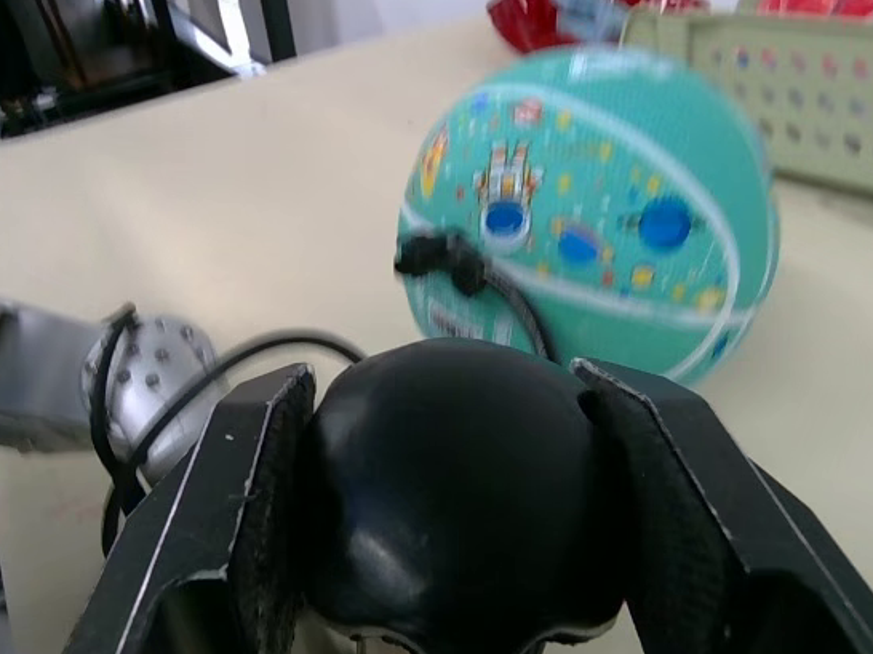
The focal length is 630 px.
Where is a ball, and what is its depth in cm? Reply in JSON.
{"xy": [608, 179], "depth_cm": 20.7}
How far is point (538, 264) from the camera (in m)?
0.216
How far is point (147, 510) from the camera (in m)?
0.064
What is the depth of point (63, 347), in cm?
26.5
